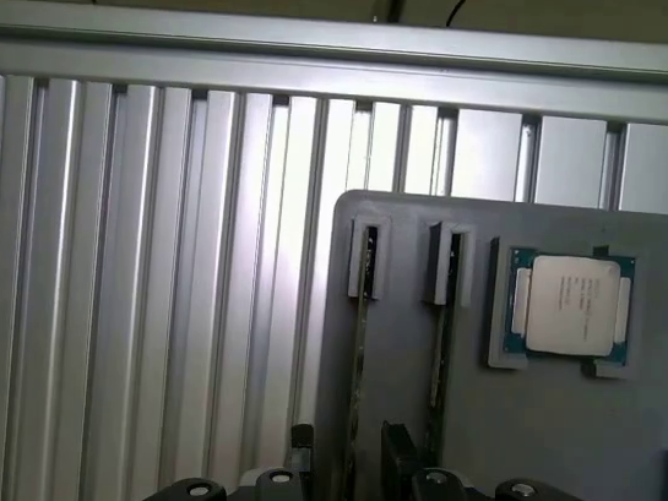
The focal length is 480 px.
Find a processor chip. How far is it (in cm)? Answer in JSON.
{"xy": [574, 290], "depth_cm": 20.6}
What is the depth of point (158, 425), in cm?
23.7
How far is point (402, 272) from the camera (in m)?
0.22
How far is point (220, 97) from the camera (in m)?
0.23
